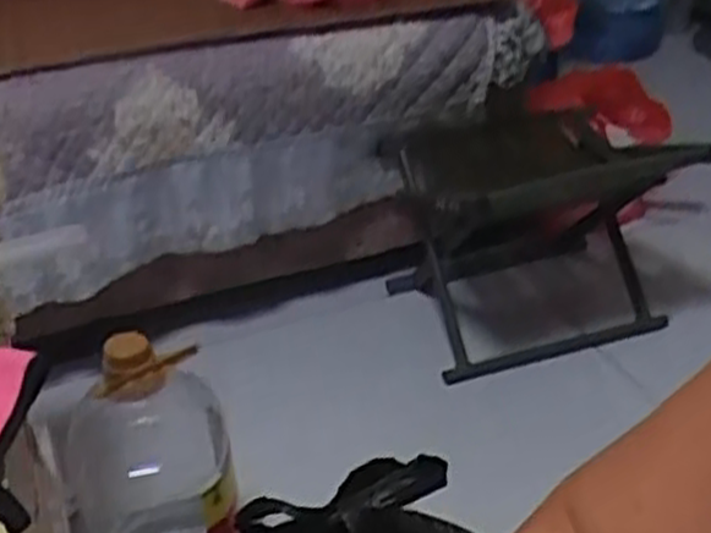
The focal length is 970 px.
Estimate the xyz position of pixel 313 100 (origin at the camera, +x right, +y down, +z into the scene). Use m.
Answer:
(-0.061, -0.244, 1.430)

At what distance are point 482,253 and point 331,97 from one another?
15.60 inches

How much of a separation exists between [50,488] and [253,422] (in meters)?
0.603

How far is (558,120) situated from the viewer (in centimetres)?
151.4

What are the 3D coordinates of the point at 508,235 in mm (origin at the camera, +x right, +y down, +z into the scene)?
(258, -53, 1633)

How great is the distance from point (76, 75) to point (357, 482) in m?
0.727

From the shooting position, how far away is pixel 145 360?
35.90 inches

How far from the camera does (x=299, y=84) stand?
4.703 feet

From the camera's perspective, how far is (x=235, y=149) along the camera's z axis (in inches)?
54.49

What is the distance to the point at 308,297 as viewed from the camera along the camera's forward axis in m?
1.565

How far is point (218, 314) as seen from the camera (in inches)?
59.59

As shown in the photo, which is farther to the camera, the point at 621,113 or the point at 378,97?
the point at 621,113

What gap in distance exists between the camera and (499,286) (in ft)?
5.221

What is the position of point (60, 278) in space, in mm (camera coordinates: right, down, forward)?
(-370, 15, 1229)

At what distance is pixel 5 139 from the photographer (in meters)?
1.290

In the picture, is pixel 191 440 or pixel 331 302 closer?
pixel 191 440

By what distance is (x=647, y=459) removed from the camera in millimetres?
365

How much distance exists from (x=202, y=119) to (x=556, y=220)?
2.037ft

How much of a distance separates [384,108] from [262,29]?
0.800 ft

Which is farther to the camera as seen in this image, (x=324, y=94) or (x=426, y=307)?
(x=426, y=307)

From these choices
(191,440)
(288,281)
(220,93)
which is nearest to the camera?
(191,440)

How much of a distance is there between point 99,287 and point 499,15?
739 mm

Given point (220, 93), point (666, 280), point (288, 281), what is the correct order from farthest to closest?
point (666, 280) → point (288, 281) → point (220, 93)
